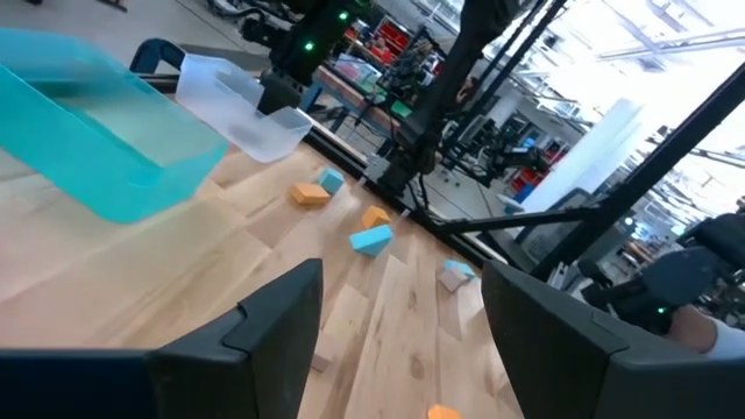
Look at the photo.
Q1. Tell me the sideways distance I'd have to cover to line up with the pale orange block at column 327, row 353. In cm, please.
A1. left 5.0 cm

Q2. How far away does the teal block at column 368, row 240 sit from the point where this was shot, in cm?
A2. 52.2 cm

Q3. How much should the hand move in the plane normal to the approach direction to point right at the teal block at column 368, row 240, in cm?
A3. left 2.1 cm / down 15.8 cm

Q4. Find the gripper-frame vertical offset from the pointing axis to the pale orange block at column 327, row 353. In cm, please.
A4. down 16.3 cm

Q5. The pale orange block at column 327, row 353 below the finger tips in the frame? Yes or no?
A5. yes

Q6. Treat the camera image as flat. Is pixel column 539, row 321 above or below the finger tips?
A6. below

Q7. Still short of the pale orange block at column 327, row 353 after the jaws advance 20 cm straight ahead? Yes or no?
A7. no

